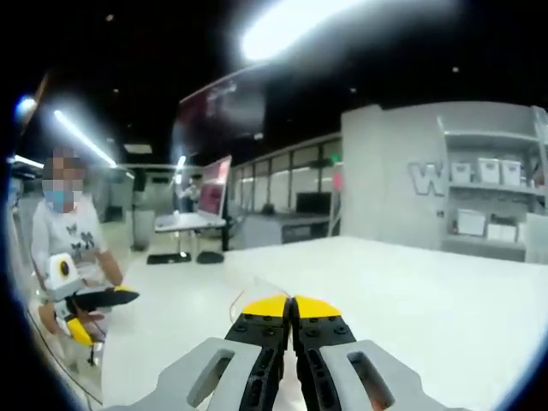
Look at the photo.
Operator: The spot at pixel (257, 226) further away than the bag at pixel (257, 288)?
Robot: yes
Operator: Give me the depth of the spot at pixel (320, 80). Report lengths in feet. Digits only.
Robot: 7.0
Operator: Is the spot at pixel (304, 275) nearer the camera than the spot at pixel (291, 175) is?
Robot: yes
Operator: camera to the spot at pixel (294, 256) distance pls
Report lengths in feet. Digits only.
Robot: 2.4
